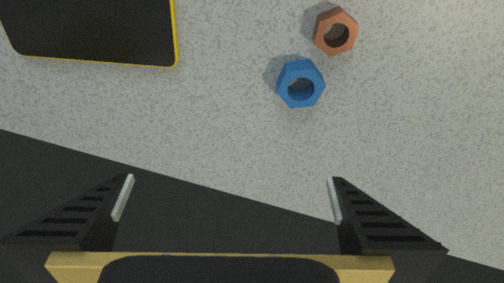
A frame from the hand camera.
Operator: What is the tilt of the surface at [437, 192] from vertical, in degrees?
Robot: 90
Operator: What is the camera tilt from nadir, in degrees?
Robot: 40
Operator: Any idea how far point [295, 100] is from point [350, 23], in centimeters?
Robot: 7.9
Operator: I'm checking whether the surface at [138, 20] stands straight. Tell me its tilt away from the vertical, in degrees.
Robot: 90
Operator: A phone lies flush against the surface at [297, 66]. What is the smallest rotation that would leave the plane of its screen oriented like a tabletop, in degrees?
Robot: 89
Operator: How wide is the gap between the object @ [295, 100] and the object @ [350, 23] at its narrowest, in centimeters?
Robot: 1.6
